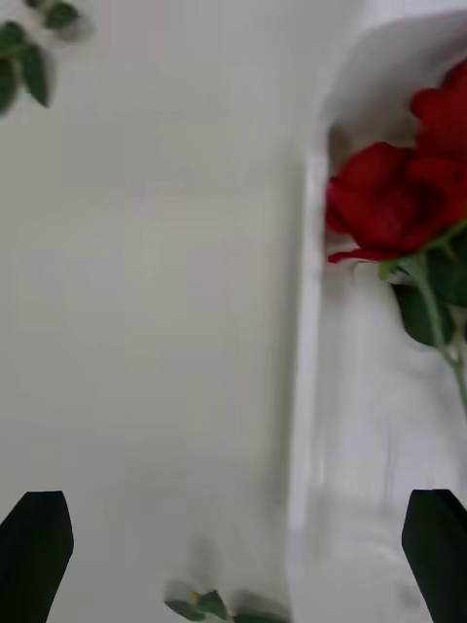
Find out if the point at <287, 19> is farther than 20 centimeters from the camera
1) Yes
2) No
1
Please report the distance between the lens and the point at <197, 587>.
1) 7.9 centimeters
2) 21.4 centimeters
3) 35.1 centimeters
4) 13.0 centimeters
3
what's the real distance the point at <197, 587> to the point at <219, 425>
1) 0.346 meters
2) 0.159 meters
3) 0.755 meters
2
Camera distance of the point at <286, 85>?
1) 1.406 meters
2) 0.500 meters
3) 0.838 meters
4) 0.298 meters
4
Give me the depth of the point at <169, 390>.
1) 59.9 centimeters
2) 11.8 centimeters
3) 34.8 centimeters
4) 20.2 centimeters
3
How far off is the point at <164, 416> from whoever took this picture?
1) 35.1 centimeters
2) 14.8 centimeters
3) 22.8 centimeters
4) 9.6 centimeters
1
